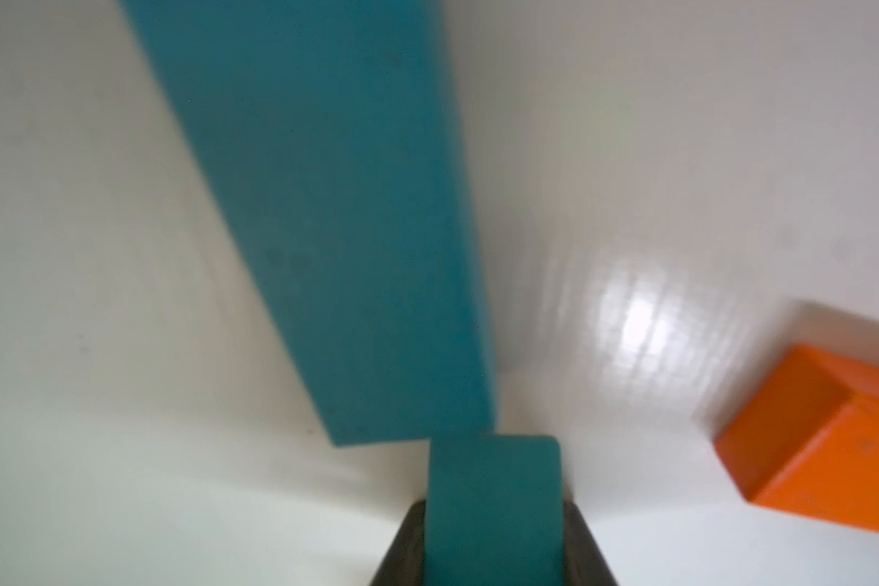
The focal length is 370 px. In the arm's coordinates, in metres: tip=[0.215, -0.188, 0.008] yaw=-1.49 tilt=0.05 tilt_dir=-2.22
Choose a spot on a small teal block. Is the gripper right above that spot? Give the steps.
Small teal block: pixel (494, 528)
Going straight down, the gripper lands at: (494, 522)
Gap right in the picture ≈ -0.001 m
Gap up in the picture ≈ 0.016 m
Picture right, in the arm's axes = (cos(yaw), sin(yaw)) = (cos(-1.49), sin(-1.49)) = (0.081, -0.997)
Picture up, in the arm's axes = (-sin(yaw), cos(yaw)) = (0.997, 0.081)
Move = gap right × picture right + gap up × picture up = -0.001 × (0.081, -0.997) + 0.016 × (0.997, 0.081) = (0.016, 0.002) m
Target = tip + move = (0.215, -0.188) + (0.016, 0.002) = (0.231, -0.186) m
Distance to move = √(0.016² + 0.002²) = 0.016 m
Lined up (within 0.02 m)? 0.016 < 0.02, so yes
